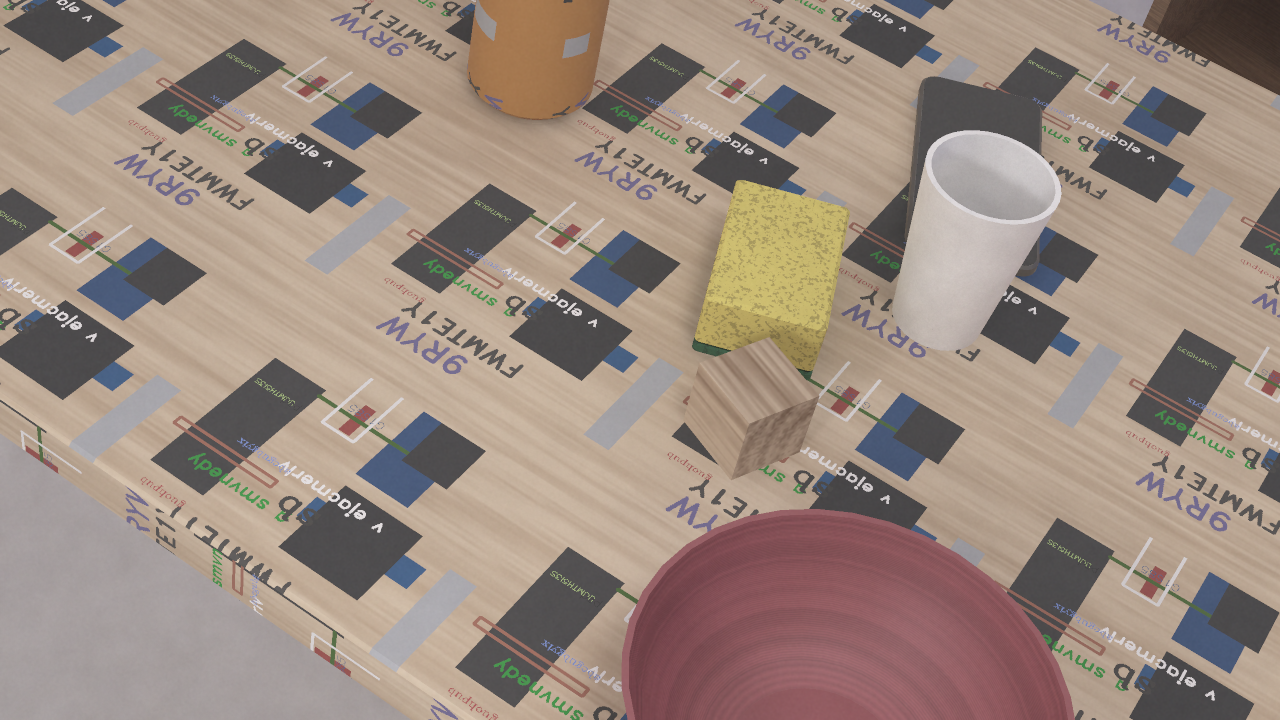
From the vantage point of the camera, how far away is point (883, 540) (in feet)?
2.697

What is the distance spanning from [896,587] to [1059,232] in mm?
321

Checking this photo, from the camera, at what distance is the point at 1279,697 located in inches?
34.16

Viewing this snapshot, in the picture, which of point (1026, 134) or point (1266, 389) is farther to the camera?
point (1026, 134)

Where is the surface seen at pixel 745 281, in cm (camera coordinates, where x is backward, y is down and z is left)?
(-94.0, -3.9, -5.2)

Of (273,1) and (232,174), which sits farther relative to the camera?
(273,1)

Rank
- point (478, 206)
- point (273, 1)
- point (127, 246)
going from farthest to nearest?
point (273, 1)
point (478, 206)
point (127, 246)

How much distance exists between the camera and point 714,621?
81.3 centimetres

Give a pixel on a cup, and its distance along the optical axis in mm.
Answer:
(966,243), 923 mm

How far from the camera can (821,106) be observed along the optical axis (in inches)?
43.72

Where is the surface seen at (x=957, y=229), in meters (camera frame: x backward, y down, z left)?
(-0.919, -0.063, -0.154)

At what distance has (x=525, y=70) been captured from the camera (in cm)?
102.5

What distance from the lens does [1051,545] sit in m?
0.907

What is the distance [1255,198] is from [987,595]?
0.428 meters

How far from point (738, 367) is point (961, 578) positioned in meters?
0.152

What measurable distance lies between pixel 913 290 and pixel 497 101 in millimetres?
256

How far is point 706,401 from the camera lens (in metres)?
0.898

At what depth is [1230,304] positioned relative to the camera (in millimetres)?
1051
